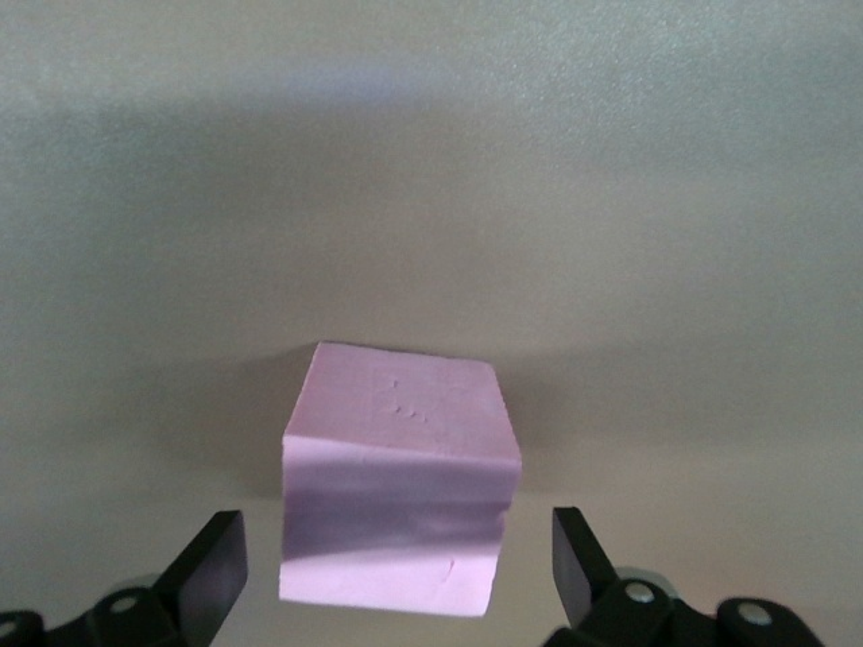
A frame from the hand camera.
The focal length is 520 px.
In the gripper's frame, the block's up/down displacement from the approach line is 3 centimeters up.
The block lies at roughly 13 centimeters from the camera.
